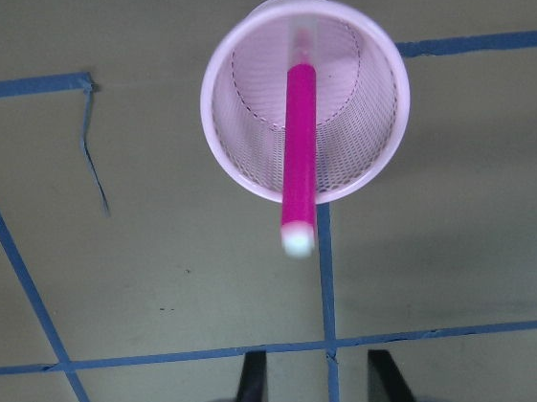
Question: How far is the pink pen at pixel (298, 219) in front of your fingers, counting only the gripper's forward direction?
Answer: 0.027 m

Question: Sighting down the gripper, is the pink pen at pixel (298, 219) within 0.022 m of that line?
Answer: no

